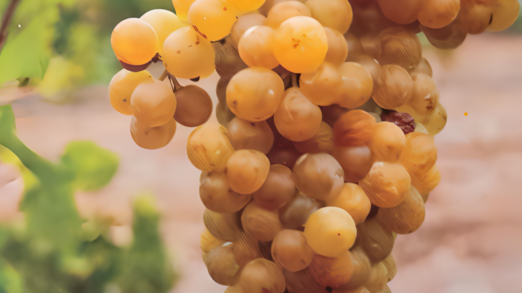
camera range to the individual grape berry at pixel (254,93)	244 mm
the yellow grape at pixel (300,44) width estimate	15 mm
the individual grape berry at pixel (254,93) physical width	16 mm
